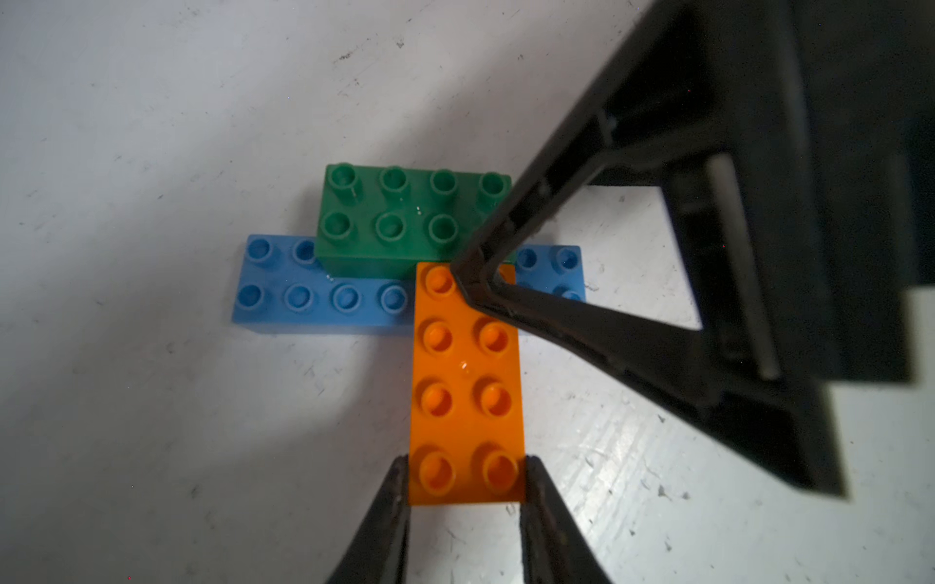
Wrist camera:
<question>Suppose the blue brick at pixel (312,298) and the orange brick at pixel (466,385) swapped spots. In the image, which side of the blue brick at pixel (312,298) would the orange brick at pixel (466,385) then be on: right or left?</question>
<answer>left</answer>
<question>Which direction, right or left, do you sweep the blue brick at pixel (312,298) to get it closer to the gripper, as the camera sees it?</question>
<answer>right</answer>
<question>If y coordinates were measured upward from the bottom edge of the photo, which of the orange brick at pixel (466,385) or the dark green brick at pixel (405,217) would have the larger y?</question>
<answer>the dark green brick</answer>
